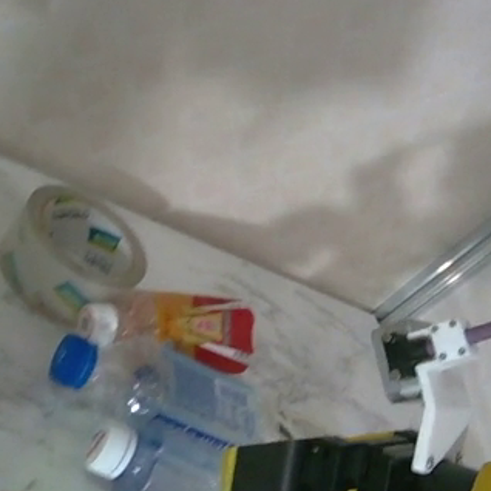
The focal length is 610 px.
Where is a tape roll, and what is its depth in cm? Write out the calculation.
Location: (65, 269)
Edges: (15, 222), (121, 289)
Apparent size = √((121 − 15)² + (289 − 222)²) = 125 px
Actual size ≈ 8.8 cm
Distance = focal length × actual size / apparent size = 610 × 8.8 / 125 = 42.9 cm
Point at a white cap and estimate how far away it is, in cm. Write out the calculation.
Location: (115, 443)
Edges: (98, 476), (124, 424)
Apparent size = √((124 − 98)² + (476 − 424)²) = 58 px
Actual size ≈ 3.2 cm
Distance = focal length × actual size / apparent size = 610 × 3.2 / 58 = 33.7 cm
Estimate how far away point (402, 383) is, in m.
0.30
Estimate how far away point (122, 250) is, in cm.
47.3
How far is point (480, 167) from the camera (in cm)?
67.7
